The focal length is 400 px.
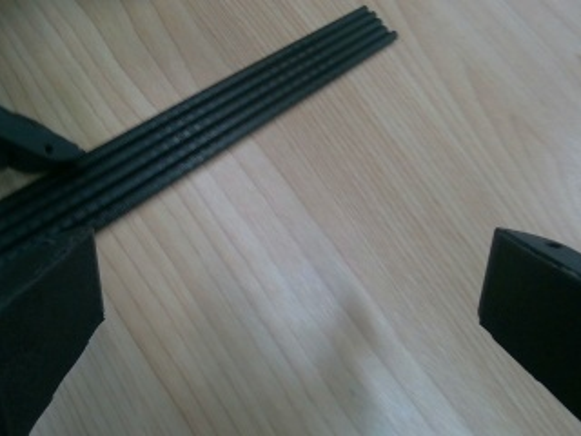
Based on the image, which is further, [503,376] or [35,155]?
[503,376]

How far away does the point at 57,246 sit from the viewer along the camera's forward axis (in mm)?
73

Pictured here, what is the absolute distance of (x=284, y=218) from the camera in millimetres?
146

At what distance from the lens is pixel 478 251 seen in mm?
155

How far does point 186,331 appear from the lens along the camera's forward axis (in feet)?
0.41

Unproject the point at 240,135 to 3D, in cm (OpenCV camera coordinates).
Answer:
(-1.9, -3.2, 15.1)

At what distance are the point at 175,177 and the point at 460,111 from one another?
0.408 ft

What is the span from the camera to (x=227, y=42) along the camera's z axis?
17.0cm

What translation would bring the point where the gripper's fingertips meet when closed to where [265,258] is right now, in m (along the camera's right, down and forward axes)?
(-0.007, 0.008, 0.027)

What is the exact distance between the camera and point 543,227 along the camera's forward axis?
0.16m

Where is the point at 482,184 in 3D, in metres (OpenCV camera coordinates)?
(0.076, -0.014, 0.166)

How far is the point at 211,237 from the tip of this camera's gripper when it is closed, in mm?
37

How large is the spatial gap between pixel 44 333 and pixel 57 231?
0.07 m

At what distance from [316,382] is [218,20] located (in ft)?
0.50

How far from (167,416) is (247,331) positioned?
35 mm

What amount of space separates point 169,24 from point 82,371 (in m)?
0.14

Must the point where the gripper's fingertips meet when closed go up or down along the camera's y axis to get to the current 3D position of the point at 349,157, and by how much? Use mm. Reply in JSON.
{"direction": "up", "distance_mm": 31}

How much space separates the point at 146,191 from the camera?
0.449 feet

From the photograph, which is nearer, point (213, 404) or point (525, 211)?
point (213, 404)

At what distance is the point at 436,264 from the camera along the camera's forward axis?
0.15m

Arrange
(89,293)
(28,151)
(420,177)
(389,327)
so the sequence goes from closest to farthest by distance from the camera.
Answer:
(89,293) < (28,151) < (389,327) < (420,177)

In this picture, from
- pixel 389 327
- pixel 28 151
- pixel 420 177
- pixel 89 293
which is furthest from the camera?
pixel 420 177

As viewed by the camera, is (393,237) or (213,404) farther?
(393,237)

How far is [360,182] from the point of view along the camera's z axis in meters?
0.16

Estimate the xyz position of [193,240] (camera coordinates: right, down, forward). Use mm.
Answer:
(-35, 8, 137)

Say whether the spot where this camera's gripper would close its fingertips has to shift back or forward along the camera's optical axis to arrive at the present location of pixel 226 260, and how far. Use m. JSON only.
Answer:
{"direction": "forward", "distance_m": 0.024}

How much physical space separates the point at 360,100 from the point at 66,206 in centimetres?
12.3
